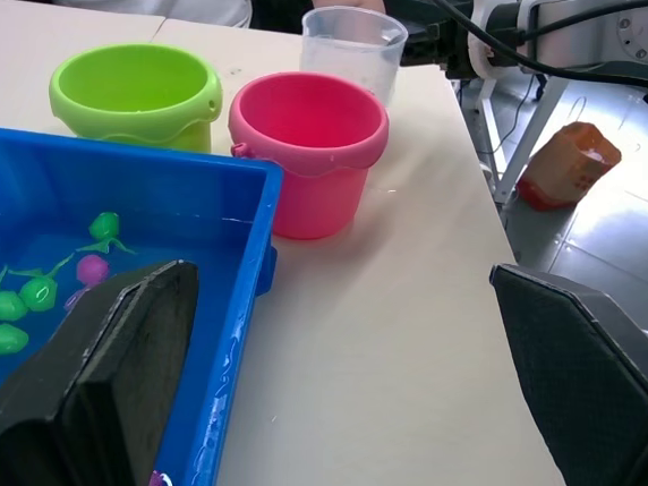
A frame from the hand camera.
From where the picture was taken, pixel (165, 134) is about 322 mm away.
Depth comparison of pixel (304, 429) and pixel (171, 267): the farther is pixel (304, 429).
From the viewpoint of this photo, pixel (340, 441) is 247 mm away.
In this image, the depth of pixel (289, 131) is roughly 385 mm.
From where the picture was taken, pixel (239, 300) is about 222 mm away.
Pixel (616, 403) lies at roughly 61 mm from the camera.
